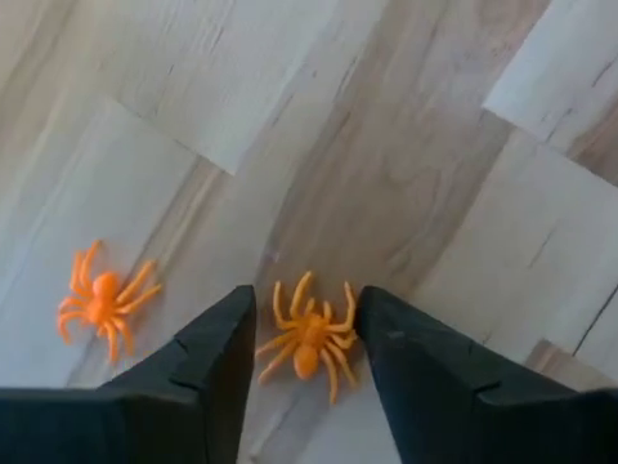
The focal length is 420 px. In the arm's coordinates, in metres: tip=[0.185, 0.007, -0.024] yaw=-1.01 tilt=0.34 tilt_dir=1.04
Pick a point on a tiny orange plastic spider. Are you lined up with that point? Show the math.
Tiny orange plastic spider: pixel (308, 340)
Spot straight below the gripper: (317, 308)
Error right in the image ~ -0.001 m
Error up in the image ~ -0.005 m
Image right, in the arm's axes = (cos(yaw), sin(yaw)) = (cos(-1.01), sin(-1.01)) = (0.532, -0.847)
Image up, in the arm's axes = (-sin(yaw), cos(yaw)) = (0.847, 0.532)
Move = error right * image right + error up * image up = -0.001 * (0.532, -0.847) + (-0.005) * (0.847, 0.532) = (-0.005, -0.002) m
New position = tip + move = (0.185, 0.007) + (-0.005, -0.002) = (0.180, 0.005) m
Distance to move = sqrt((-0.005)**2 + (-0.002)**2) = 0.005 m
Lined up (within 0.02 m)? 0.005 < 0.02, so yes
